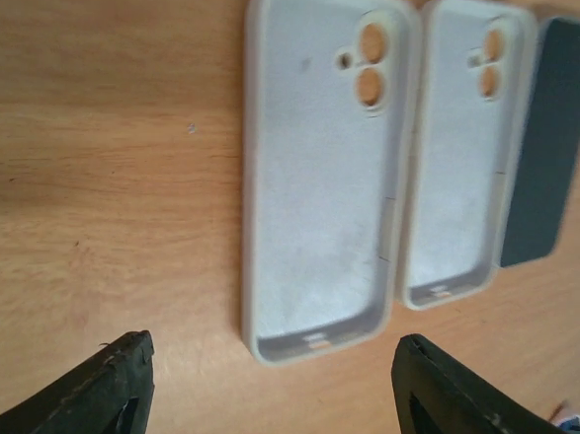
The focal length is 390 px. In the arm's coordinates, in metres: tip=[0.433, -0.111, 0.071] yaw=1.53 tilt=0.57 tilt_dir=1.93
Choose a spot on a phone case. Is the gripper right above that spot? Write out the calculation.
Phone case: pixel (327, 138)
Where the gripper would land: (190, 273)
Error right in the image ≈ 0.058 m
Error up in the image ≈ 0.050 m
Image right, in the arm's axes = (cos(yaw), sin(yaw)) = (cos(1.53), sin(1.53)) = (0.041, 0.999)
Image up, in the arm's axes = (-sin(yaw), cos(yaw)) = (-0.999, 0.041)
Move = error right * image right + error up * image up = 0.058 * (0.041, 0.999) + 0.050 * (-0.999, 0.041) = (-0.048, 0.060) m
Target = tip + move = (0.433, -0.111) + (-0.048, 0.060) = (0.385, -0.051) m
Length of the move = sqrt((-0.048)^2 + 0.060^2) = 0.077 m
Lined up (within 0.02 m)? 0.077 >= 0.02, so no
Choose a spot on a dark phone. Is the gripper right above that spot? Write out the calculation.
Dark phone: pixel (557, 108)
Where the gripper would land: (190, 273)
Error right in the image ≈ 0.221 m
Error up in the image ≈ 0.067 m
Image right, in the arm's axes = (cos(yaw), sin(yaw)) = (cos(1.53), sin(1.53)) = (0.041, 0.999)
Image up, in the arm's axes = (-sin(yaw), cos(yaw)) = (-0.999, 0.041)
Move = error right * image right + error up * image up = 0.221 * (0.041, 0.999) + 0.067 * (-0.999, 0.041) = (-0.058, 0.224) m
Target = tip + move = (0.433, -0.111) + (-0.058, 0.224) = (0.375, 0.113) m
Length of the move = sqrt((-0.058)^2 + 0.224^2) = 0.231 m
Lined up (within 0.02 m)? 0.231 >= 0.02, so no
